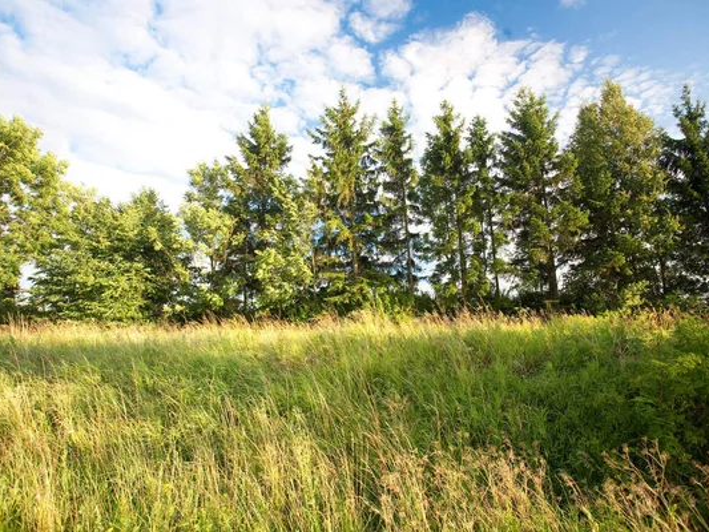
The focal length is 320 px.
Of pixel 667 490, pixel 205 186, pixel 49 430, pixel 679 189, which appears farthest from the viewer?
pixel 205 186

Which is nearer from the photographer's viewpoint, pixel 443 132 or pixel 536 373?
pixel 536 373

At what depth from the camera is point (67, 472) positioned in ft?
10.2

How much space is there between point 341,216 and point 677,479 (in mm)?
20942

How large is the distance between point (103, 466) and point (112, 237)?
91.4ft

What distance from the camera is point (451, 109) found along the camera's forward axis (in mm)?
20729

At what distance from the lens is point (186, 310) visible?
882 inches

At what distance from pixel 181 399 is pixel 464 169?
20.8m

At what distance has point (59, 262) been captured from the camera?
76.9ft

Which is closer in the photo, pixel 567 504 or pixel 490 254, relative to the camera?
pixel 567 504

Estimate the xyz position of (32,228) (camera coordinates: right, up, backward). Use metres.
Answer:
(-23.19, 2.75, -24.81)

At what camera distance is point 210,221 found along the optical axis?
2196 cm

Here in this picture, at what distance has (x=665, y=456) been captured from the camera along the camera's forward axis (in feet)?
7.26

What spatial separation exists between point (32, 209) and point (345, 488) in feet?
109

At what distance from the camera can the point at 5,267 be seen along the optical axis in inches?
907

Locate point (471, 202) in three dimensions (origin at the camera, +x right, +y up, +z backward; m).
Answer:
(7.32, 3.93, -19.80)

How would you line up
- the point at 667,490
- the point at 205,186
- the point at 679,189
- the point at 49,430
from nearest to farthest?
the point at 667,490 < the point at 49,430 < the point at 679,189 < the point at 205,186

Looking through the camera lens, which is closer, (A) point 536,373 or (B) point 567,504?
(B) point 567,504

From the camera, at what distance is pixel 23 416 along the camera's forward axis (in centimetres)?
410

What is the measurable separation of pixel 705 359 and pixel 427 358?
293 cm

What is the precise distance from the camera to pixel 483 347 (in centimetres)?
485

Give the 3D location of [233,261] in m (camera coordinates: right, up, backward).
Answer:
(-8.69, 0.34, -24.09)

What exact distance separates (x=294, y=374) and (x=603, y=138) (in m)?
23.6
